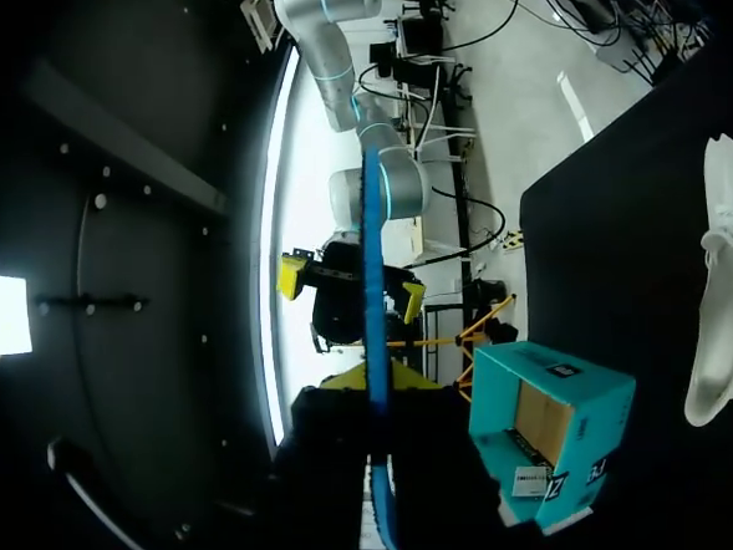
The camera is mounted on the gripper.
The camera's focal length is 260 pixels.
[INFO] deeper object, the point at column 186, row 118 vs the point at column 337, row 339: point at column 186, row 118
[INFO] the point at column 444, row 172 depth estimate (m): 3.15
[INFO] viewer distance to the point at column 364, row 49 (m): 3.08
